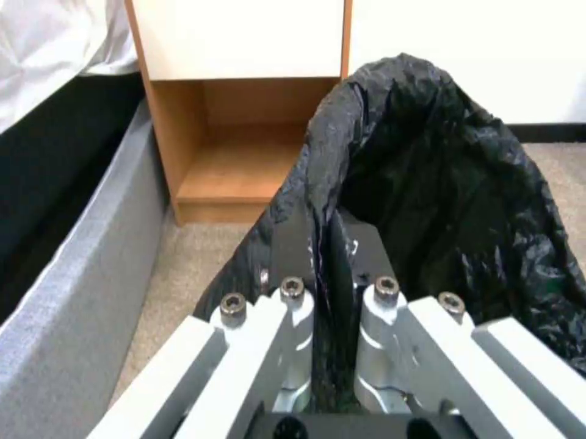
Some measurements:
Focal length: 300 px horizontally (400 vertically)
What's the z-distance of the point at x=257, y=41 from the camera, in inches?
around 20.8 in
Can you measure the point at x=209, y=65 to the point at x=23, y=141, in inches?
around 11.6 in
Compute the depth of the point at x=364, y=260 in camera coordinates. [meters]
around 0.102 m
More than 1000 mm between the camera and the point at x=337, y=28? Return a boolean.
false
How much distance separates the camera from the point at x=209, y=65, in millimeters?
around 553 mm
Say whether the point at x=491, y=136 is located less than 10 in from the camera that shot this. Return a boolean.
true
